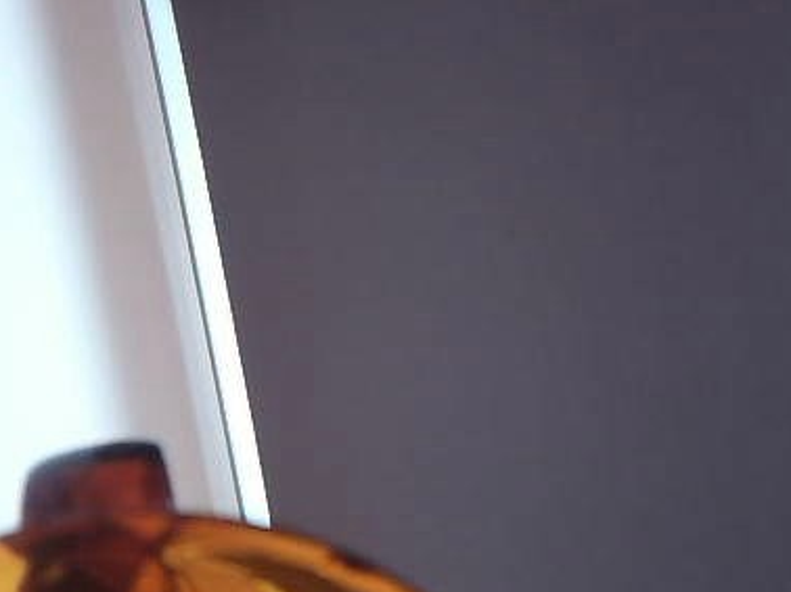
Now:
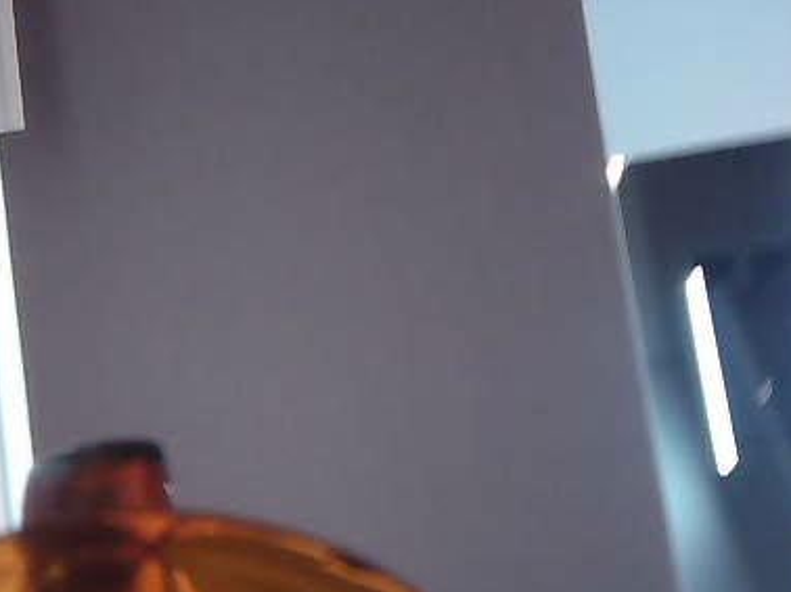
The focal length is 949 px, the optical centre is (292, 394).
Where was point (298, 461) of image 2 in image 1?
[506, 264]
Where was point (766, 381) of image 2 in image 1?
out of view
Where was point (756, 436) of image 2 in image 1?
out of view
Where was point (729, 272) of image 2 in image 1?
out of view
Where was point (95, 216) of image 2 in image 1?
[269, 18]
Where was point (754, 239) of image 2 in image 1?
out of view
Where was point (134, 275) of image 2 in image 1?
[316, 78]
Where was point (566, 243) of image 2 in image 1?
out of view
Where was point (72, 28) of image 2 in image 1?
out of view
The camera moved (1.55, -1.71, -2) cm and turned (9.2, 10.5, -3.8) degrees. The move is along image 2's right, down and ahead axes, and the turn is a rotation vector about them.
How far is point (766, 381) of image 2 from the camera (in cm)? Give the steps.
Same point in image 1: out of view, so can't triangulate
Depth ≈ 369.9 cm
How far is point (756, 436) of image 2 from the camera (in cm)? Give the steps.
Same point in image 1: out of view, so can't triangulate
Depth ≈ 371.0 cm
